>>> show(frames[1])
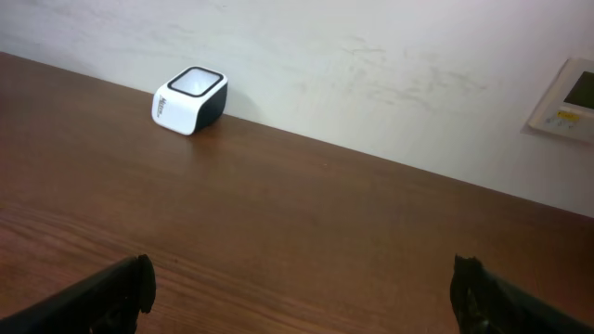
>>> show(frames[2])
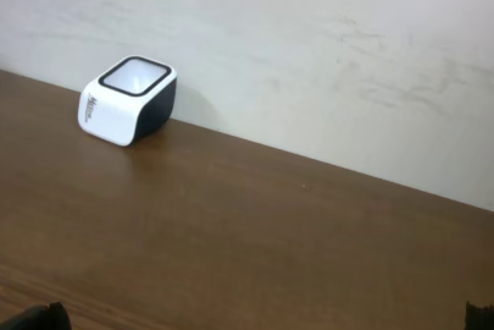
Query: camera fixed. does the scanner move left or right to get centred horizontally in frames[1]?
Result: Right.
